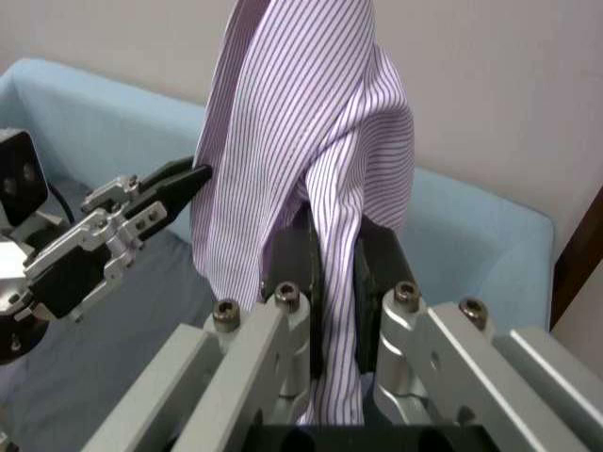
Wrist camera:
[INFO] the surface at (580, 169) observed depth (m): 0.556
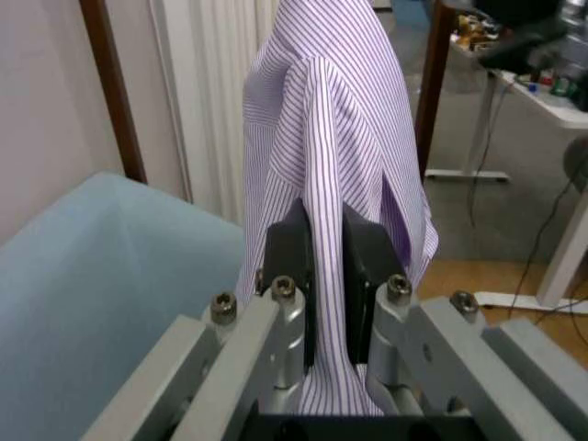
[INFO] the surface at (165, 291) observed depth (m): 0.693
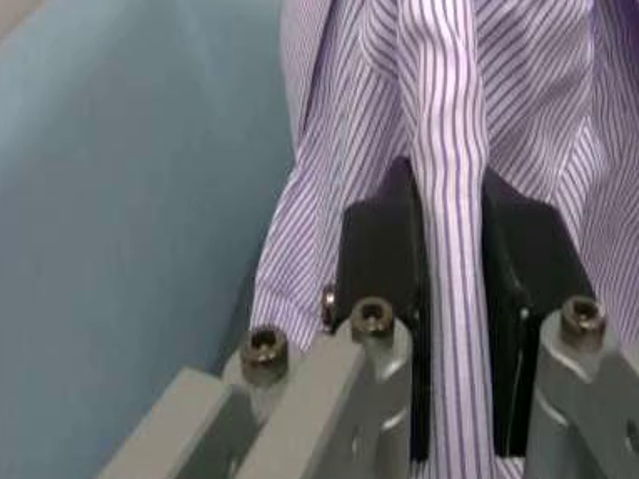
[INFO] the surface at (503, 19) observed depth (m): 0.148
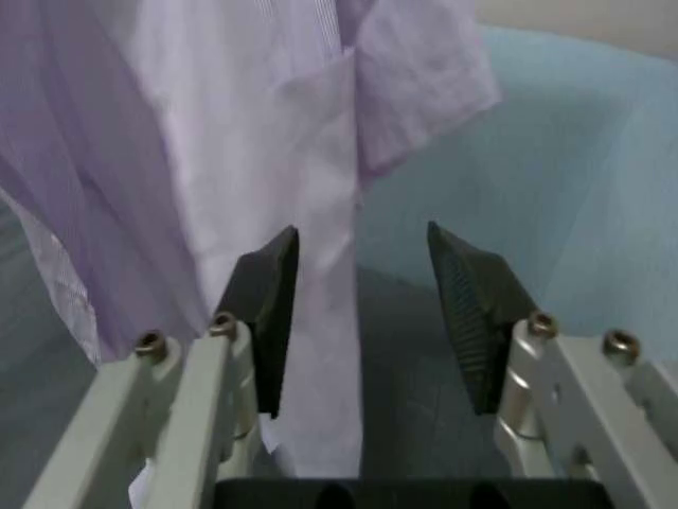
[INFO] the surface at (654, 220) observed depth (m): 0.420
